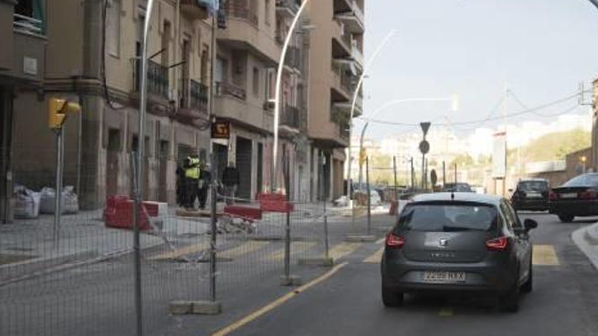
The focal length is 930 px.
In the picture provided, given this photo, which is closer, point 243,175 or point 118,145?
point 118,145

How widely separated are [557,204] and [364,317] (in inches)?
746

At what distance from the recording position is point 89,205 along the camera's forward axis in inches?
660

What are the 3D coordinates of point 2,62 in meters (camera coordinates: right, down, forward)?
(-6.36, -2.26, 20.21)

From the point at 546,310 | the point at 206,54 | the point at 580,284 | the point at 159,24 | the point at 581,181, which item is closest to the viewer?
the point at 546,310

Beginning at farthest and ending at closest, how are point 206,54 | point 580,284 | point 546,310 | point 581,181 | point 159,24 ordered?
point 206,54 > point 159,24 > point 581,181 > point 580,284 > point 546,310

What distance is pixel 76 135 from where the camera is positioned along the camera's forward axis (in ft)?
94.3

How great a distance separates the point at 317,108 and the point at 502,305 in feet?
168

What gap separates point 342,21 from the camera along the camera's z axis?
71.0 meters

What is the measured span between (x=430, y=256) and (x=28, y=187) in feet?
42.9

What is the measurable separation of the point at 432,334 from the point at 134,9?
24.4 metres

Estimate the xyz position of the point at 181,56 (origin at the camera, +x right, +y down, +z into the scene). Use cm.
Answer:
(-465, -444, 3730)

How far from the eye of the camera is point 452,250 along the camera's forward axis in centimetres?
1128

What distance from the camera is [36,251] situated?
1333 centimetres

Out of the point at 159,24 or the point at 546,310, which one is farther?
the point at 159,24

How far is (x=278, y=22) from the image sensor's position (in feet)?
168

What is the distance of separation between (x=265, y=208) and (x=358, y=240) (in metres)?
2.69

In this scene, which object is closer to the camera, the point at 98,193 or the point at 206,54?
the point at 98,193

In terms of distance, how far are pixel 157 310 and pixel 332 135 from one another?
52.9 m

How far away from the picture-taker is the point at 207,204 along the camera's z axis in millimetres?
31335

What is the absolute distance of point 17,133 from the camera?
28262 mm

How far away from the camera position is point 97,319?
10.9m

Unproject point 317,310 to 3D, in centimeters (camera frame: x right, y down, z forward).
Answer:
(22, 176, 1148)
